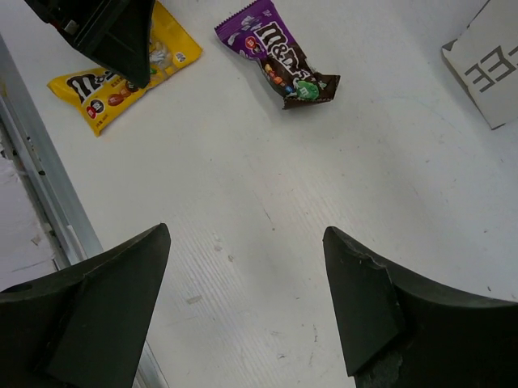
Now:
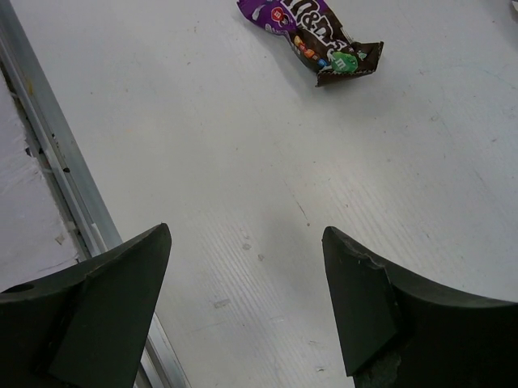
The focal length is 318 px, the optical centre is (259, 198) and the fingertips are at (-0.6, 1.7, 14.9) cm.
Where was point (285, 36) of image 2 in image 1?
[257, 61]
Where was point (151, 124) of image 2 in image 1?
[130, 133]
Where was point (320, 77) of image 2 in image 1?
[286, 101]
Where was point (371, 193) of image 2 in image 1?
[328, 203]
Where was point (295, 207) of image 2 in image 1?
[262, 213]
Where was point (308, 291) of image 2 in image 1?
[272, 288]
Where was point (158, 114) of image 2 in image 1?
[136, 124]
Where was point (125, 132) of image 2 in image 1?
[104, 139]
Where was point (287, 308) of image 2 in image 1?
[253, 303]
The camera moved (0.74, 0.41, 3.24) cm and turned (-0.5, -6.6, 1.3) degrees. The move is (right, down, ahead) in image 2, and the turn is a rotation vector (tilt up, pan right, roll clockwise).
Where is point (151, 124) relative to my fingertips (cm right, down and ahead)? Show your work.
In image 1: (130, 133)
Lens distortion: small
With the camera's turn undone = (130, 133) rotated by (0.5, 6.6, -1.3) degrees = (169, 135)
Shift in x = 169 − 151 = 18 px
Pixels from centre = 169 − 259 = -90 px
Depth = (focal length × move right − pixels from centre × move ahead) ÷ shift = (318 × 0.74 − (-90) × 3.24) ÷ 18 = (235.32 − (-291.6)) ÷ 18 = 526.92 ÷ 18 = 29.3 cm
Right of the camera = (x − centre x) × depth ÷ focal length = (151 − 259) × 29.3 ÷ 318 = -10.0 cm
Down from the camera = (y − centre y) × depth ÷ focal length = (124 − 198) × 29.3 ÷ 318 = -6.8 cm
From the fingertips = (right, down, depth) − fingertips = (-10.0, -6.8, 29.3) − (-0.6, 1.7, 14.9) = (-9.4, -8.5, 14.4) cm
Between the fingers? no
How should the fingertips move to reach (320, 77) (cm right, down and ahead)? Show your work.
In image 1: (286, 101)
Lens distortion: small, but the point shifts too little to triangulate reliably
Depth by eye ≈ 23.7 cm
Right of the camera = (x − centre x) × depth ÷ focal length = (320 − 259) × 23.7 ÷ 318 = 4.5 cm
Down from the camera = (y − centre y) × depth ÷ focal length = (77 − 198) × 23.7 ÷ 318 = -9.0 cm
From the fingertips = (right, down, depth) − fingertips = (4.5, -9.0, 23.7) − (-0.6, 1.7, 14.9) = (5.1, -10.7, 8.8) cm
Between the fingers? no
